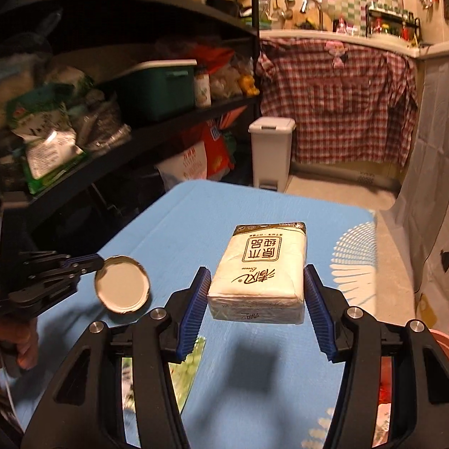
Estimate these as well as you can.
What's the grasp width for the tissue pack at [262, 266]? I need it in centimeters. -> 4.9 cm.
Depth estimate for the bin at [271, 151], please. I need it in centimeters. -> 98.3 cm.
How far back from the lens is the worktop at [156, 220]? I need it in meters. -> 0.417 m.
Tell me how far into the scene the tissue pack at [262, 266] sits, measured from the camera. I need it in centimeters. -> 12.0 cm.
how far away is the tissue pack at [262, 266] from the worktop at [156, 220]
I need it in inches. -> 14.3 in.
